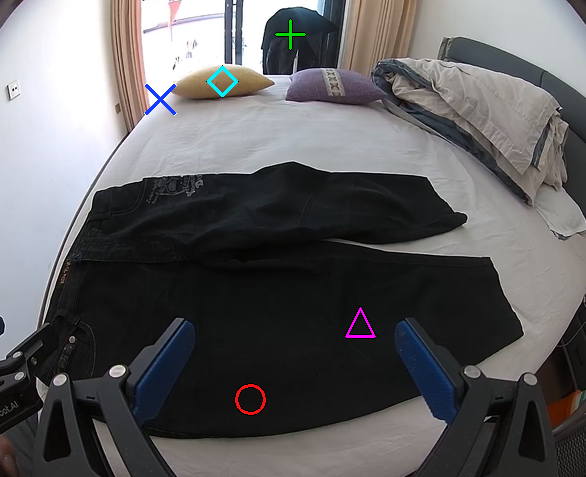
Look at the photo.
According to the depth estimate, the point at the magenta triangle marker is 262 millimeters from the camera.
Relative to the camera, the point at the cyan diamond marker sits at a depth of 783 millimeters.
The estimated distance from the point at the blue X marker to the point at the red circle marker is 1114 millimeters.
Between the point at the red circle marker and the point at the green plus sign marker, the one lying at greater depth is the point at the green plus sign marker.
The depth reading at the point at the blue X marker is 822 millimeters.
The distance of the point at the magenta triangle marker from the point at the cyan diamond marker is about 940 millimeters.
